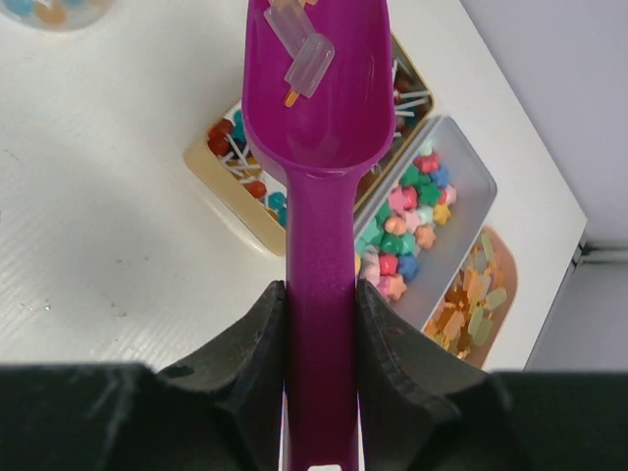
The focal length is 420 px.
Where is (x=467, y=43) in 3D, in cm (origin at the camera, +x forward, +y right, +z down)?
(47.4, 17.4, -21.8)

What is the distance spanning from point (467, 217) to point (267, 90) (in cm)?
29.1

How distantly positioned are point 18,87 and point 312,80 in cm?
20.1

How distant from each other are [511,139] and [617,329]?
28.3 cm

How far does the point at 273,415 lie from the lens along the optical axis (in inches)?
3.78

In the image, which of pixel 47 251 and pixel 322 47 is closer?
pixel 322 47

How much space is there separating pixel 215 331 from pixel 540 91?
18.14 inches

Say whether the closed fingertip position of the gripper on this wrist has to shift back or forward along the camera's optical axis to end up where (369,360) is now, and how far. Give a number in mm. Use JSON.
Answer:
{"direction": "back", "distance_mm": 56}

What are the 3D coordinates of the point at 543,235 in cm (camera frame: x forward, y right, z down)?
(53.5, 29.5, -0.1)

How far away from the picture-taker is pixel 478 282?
1.330 feet

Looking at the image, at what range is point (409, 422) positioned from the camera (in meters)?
0.050

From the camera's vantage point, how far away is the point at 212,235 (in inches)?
12.33

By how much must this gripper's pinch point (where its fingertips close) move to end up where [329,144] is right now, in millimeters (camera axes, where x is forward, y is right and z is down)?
(9, 2, -53)

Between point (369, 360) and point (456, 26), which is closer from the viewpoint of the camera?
point (369, 360)

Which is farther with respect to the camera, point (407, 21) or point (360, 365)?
point (407, 21)

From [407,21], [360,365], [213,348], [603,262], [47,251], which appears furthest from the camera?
[603,262]

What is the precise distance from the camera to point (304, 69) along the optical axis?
0.164m

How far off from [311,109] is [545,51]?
42.6cm

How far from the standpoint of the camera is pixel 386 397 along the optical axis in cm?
6.9

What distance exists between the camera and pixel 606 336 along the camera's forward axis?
0.533 meters

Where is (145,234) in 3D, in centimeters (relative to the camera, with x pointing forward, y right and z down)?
(28.9, -11.4, -0.1)

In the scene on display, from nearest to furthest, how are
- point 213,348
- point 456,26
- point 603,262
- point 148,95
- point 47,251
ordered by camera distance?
1. point 213,348
2. point 47,251
3. point 148,95
4. point 456,26
5. point 603,262

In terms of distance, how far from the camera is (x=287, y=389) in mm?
120

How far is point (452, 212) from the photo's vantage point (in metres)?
0.422

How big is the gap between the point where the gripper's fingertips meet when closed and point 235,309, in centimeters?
18.5

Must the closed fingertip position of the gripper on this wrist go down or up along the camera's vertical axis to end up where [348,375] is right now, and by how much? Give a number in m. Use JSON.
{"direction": "down", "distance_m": 0.021}
